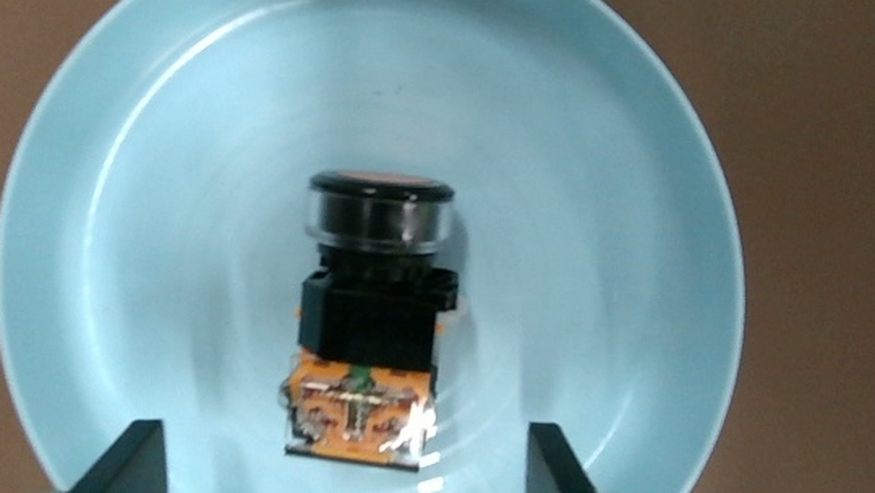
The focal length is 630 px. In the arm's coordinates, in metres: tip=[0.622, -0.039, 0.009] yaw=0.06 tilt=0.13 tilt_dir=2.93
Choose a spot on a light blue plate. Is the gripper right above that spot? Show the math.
Light blue plate: at (303, 47)
Spot straight below the gripper: (355, 438)
Gap right in the image ≈ -0.010 m
Gap up in the image ≈ 0.107 m
Image right, in the arm's axes = (cos(yaw), sin(yaw)) = (cos(0.06), sin(0.06)) = (0.998, 0.060)
Image up, in the arm's axes = (-sin(yaw), cos(yaw)) = (-0.060, 0.998)
Move = gap right * image right + gap up * image up = -0.010 * (0.998, 0.060) + 0.107 * (-0.060, 0.998) = (-0.016, 0.106) m
Target = tip + move = (0.622, -0.039) + (-0.016, 0.106) = (0.606, 0.067) m
Length of the move = sqrt((-0.016)^2 + 0.106^2) = 0.107 m
Lined up (within 0.02 m)? 0.107 >= 0.02, so no
